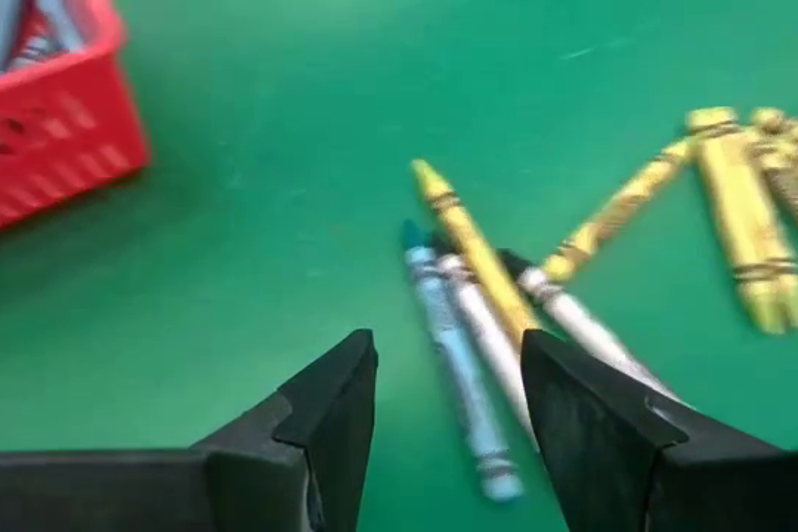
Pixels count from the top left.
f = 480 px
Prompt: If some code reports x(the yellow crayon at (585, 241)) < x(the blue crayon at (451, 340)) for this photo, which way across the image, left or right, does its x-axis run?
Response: left

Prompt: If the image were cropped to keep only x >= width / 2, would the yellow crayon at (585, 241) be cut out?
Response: no

